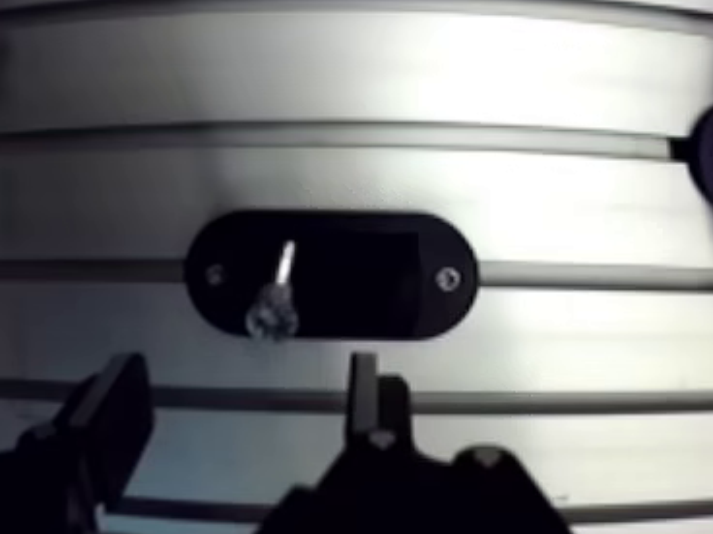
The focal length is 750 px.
**What is the distance between the camera and the point at column 256, row 138 in inches?**
About 10.5 inches.

**Report the depth value at the point at column 609, row 306. Use inches.**
About 10.6 inches.

**Find the distance between the point at column 483, row 60 and the point at column 248, row 196. Use inches.**
About 3.8 inches.

**does the point at column 287, row 356 sit further than 5.6 inches away from the lens**
Yes.

